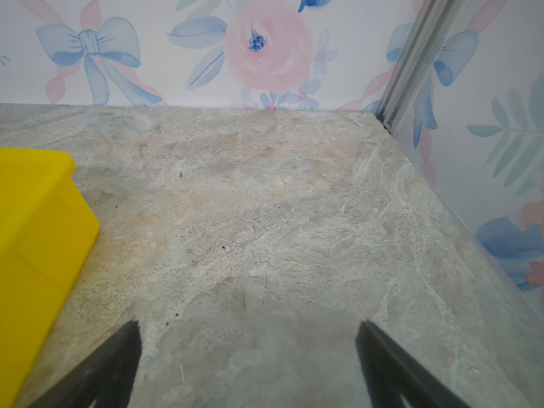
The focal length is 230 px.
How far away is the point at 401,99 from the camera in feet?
1.42

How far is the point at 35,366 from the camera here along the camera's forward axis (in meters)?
0.14

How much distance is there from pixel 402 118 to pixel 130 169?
0.47 m

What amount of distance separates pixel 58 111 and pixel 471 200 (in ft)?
2.04

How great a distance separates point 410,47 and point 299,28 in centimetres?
18.6

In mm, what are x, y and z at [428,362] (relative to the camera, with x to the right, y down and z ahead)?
(112, 107, 176)

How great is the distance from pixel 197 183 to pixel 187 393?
188 millimetres

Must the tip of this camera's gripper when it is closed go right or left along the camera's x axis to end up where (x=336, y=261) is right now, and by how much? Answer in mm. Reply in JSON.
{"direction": "right", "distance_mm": 69}

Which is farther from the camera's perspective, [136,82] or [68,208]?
[136,82]

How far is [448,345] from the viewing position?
7.33 inches

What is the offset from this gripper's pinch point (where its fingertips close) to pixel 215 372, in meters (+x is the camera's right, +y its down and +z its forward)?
(-0.030, 0.057, 0.058)

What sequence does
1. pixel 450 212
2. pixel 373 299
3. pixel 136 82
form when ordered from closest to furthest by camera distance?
pixel 373 299
pixel 450 212
pixel 136 82

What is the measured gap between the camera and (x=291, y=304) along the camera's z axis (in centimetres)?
18.9

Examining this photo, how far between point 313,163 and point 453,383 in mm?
232

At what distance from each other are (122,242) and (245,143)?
19.8 centimetres

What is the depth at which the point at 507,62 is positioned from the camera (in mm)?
288

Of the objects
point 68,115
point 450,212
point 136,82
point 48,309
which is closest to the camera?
point 48,309

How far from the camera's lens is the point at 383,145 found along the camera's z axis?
1.185 ft

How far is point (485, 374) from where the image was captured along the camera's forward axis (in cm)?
17.7

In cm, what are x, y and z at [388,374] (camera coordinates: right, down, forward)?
(3.8, 5.3, 7.9)

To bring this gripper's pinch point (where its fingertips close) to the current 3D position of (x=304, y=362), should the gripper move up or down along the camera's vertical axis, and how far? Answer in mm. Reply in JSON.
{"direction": "down", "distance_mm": 55}

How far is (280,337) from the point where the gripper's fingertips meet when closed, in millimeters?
91

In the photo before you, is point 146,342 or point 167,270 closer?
point 146,342

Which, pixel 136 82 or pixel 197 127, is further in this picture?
pixel 136 82

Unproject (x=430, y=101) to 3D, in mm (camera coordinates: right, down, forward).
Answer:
(252, -155, 389)

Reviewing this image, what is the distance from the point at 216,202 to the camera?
0.822ft

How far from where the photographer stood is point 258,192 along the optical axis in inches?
10.53
